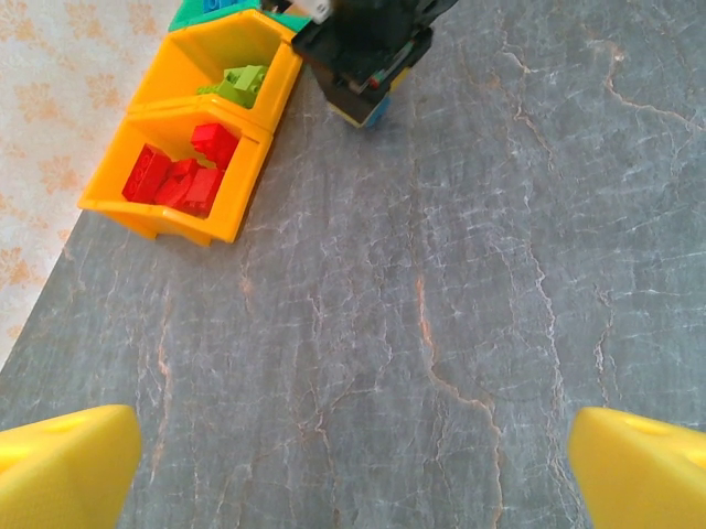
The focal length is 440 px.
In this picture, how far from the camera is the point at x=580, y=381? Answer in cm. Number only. 25.9
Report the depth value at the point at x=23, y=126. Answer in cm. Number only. 55.7
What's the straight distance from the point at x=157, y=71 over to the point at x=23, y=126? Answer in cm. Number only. 21.2
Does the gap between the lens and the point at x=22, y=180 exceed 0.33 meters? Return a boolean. True
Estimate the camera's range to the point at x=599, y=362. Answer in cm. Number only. 25.9
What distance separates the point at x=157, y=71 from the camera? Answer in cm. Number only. 50.1
